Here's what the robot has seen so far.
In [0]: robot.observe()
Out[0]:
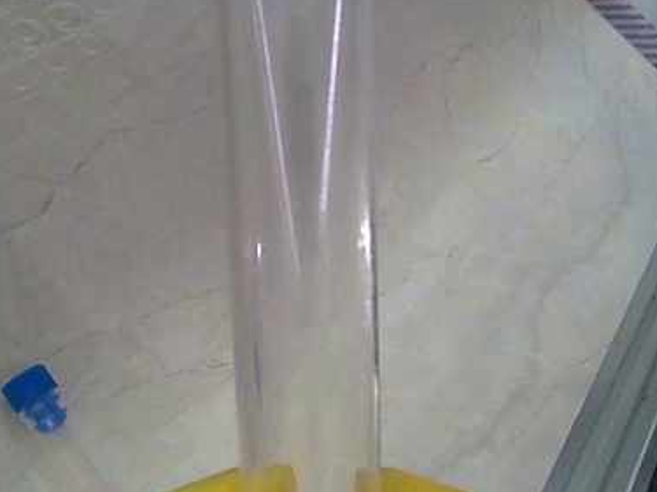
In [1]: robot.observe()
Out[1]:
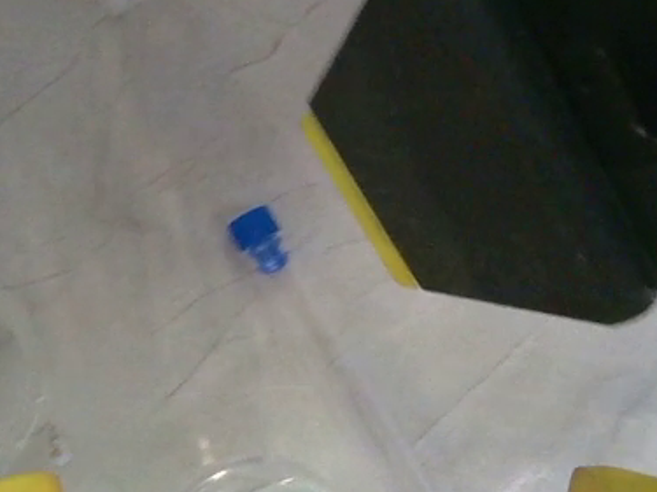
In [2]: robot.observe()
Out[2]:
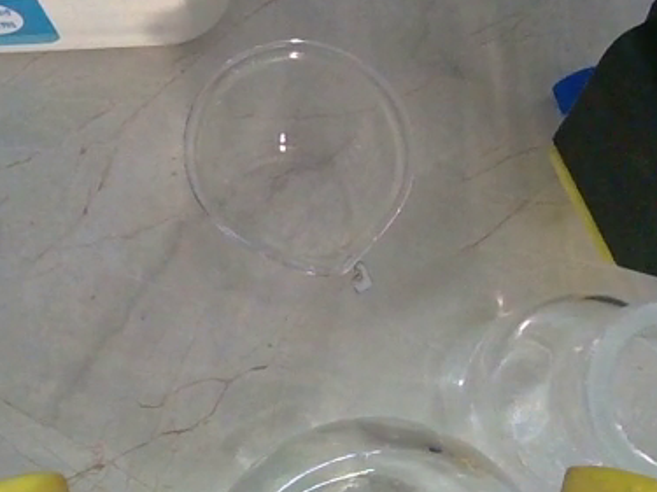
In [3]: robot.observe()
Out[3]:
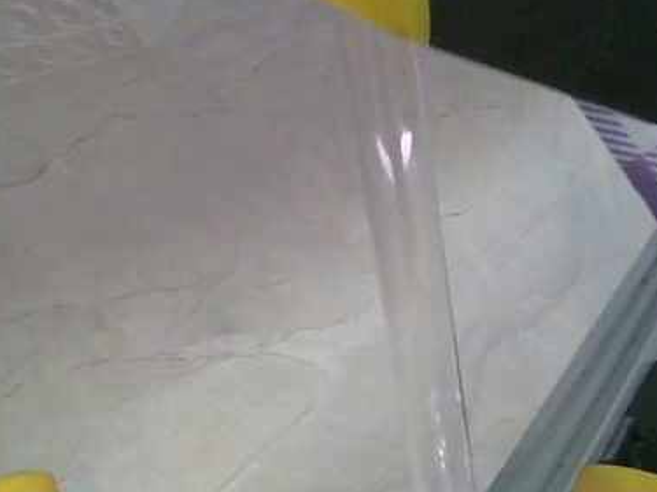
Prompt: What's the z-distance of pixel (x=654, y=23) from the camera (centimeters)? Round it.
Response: 8

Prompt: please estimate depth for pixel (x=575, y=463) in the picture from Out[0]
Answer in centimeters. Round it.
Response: 32

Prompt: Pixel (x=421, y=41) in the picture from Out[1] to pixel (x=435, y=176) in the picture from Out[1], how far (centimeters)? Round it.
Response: 2

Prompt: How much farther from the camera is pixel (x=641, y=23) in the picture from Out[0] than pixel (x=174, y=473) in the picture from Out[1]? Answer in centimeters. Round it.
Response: 41

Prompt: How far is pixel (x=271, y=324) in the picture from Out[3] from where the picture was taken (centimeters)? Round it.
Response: 30

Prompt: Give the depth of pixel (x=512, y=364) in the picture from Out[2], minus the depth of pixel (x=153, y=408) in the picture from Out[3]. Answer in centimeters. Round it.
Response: -7

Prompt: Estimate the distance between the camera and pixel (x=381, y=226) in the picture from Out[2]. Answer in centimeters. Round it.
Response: 20

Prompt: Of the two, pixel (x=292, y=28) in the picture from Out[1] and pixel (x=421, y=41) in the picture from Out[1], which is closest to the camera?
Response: pixel (x=421, y=41) in the picture from Out[1]

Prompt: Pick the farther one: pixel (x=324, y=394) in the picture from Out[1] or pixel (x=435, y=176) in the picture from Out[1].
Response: pixel (x=324, y=394) in the picture from Out[1]

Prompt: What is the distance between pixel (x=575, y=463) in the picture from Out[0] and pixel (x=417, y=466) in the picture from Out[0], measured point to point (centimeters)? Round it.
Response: 9

